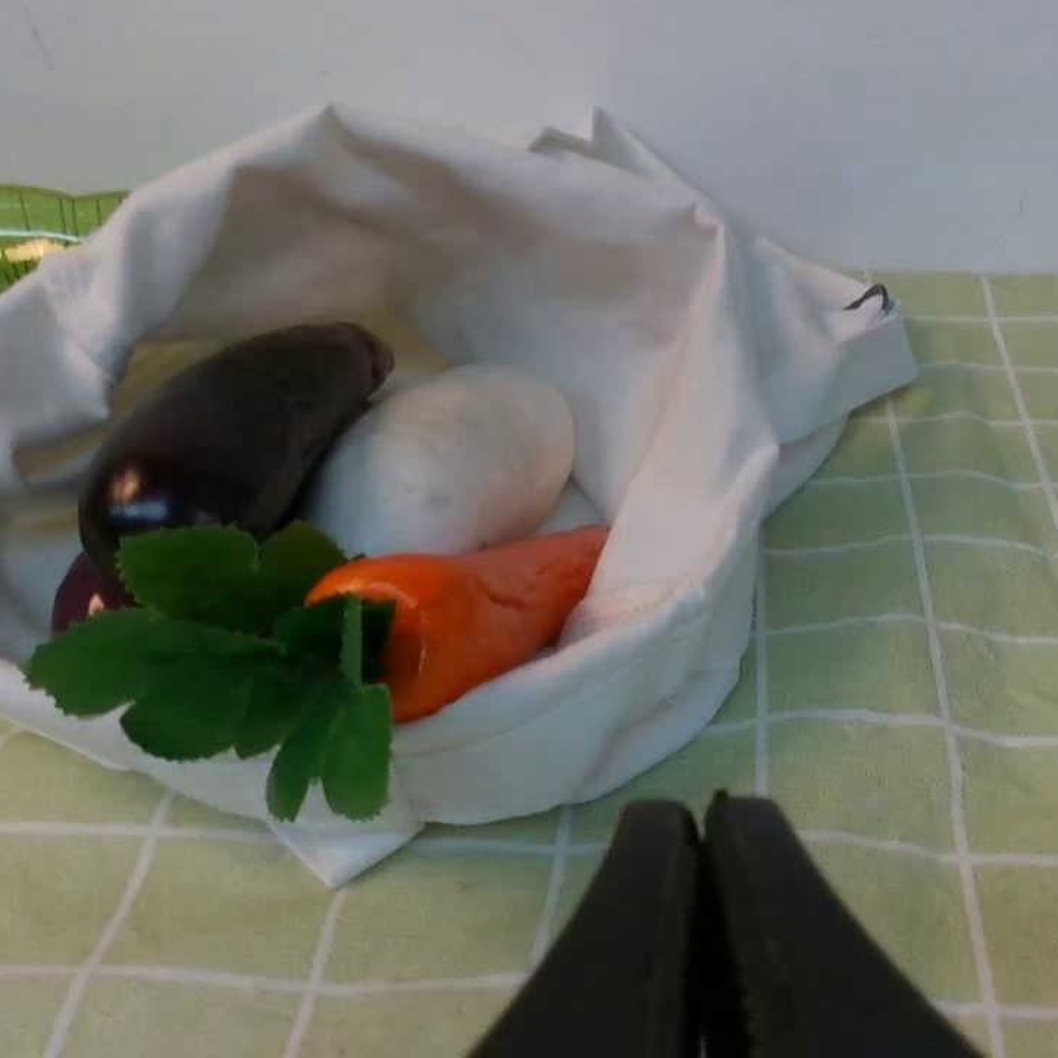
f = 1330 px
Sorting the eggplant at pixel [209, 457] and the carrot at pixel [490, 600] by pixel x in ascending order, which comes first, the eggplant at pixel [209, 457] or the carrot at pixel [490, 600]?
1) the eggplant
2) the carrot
1
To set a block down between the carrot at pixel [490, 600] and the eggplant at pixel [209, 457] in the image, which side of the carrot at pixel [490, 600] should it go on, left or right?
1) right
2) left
2
